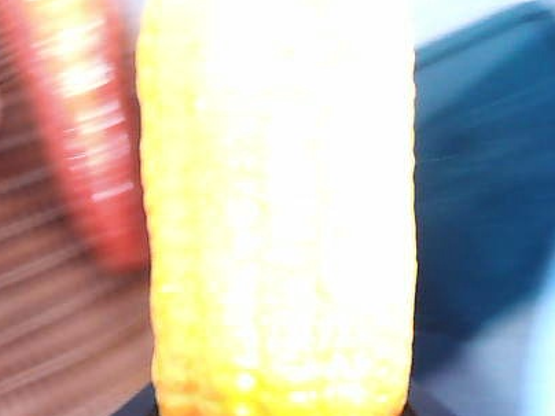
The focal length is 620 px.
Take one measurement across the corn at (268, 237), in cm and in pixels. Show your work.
Real span ≈ 4.2 cm
Edge pixels: (150, 239), (415, 236)
Span in pixels = √((415 − 150)² + (239 − 236)²) = 265 px
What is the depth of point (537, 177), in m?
0.376
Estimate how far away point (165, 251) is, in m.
0.096
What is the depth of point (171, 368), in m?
0.096
